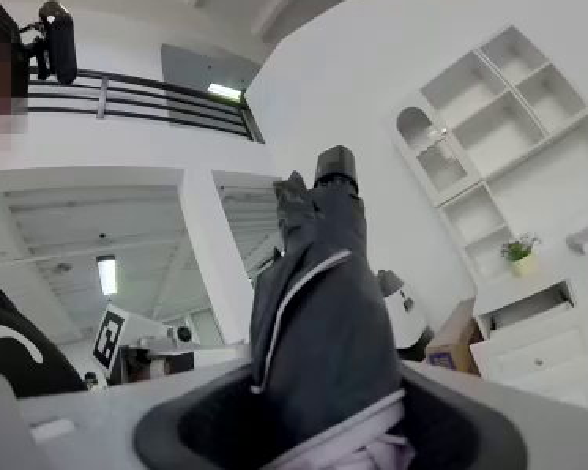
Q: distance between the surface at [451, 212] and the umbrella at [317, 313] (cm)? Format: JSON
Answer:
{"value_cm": 162}
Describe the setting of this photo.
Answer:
It is an indoor space with white walls, a wall-mounted shelf unit and an upper level with a railing.
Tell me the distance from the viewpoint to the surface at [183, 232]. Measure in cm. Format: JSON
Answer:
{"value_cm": 332}
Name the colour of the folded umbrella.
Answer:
The folded umbrella is black.
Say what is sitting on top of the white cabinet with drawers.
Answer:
A small potted plant is on top of the white cabinet.
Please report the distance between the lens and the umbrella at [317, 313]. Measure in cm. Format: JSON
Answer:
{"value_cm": 9}
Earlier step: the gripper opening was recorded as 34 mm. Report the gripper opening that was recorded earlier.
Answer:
34 mm
